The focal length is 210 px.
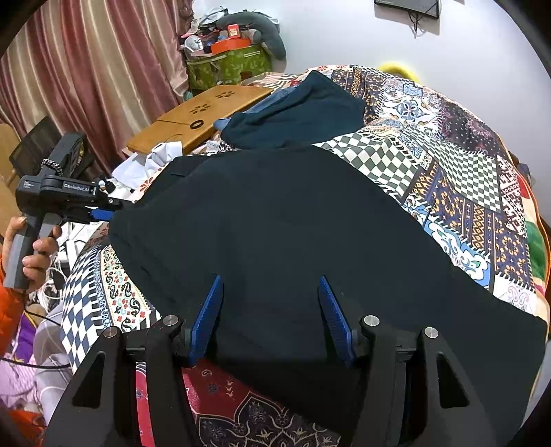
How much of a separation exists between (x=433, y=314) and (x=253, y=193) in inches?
7.61

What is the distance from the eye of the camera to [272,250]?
15.4 cm

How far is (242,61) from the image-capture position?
3.821ft

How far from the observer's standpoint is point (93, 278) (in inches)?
5.90

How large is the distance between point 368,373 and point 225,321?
0.085 meters

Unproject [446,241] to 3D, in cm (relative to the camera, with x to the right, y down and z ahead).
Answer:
(23.1, 1.8, 20.6)

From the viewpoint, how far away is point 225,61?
1.132 m

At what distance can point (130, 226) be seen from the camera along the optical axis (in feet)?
0.577

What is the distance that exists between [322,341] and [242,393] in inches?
2.07

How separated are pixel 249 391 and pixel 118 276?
0.444 feet

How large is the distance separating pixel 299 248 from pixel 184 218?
10.5 centimetres

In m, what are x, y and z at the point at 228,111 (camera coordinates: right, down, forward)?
(-0.134, -0.378, 0.612)

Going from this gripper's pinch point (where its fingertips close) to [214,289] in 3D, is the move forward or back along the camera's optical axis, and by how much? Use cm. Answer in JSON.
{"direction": "back", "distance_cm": 3.0}

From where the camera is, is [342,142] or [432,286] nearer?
[432,286]

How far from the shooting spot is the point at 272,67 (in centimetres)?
142.1

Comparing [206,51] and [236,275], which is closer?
[236,275]

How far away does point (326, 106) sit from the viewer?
0.447m

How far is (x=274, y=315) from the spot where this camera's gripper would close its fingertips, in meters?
0.019

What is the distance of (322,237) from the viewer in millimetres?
165

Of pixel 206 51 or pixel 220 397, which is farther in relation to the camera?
pixel 206 51

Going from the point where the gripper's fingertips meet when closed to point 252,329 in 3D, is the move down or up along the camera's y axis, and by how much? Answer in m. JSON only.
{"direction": "down", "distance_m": 0.020}

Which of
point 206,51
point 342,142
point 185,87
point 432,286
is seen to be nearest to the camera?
point 432,286

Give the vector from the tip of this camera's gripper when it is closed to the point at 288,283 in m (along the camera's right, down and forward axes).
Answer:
(0.011, -0.001, 0.005)

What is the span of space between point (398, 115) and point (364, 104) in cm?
11.5

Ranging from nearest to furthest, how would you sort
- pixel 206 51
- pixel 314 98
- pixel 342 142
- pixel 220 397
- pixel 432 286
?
pixel 220 397
pixel 432 286
pixel 342 142
pixel 314 98
pixel 206 51

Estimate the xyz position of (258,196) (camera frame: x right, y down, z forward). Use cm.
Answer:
(-1.0, -3.1, 20.3)

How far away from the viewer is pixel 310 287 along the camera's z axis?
0.132 meters
